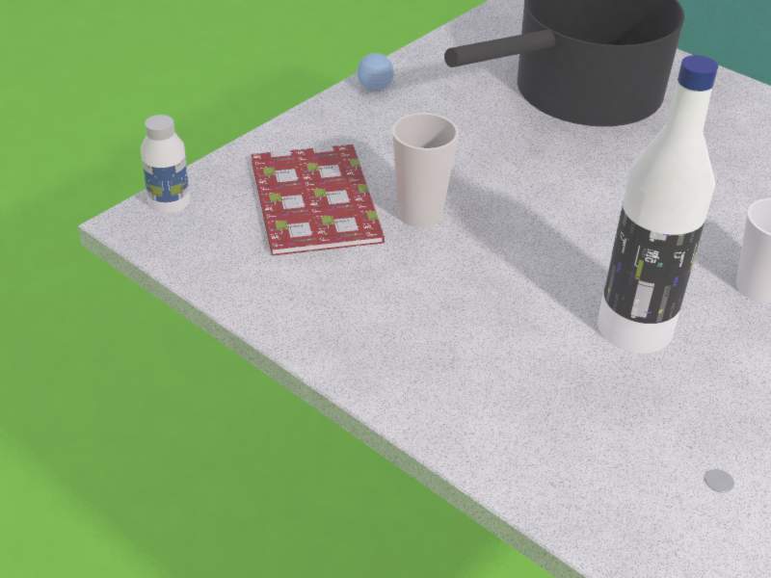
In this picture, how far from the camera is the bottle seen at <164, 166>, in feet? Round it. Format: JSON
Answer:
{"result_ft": 4}
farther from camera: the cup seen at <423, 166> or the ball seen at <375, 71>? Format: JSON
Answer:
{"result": "ball"}
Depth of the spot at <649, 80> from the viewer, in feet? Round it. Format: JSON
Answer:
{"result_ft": 4}
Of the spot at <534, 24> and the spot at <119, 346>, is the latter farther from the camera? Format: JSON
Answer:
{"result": true}
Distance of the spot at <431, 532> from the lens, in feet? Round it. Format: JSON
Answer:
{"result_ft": 6}
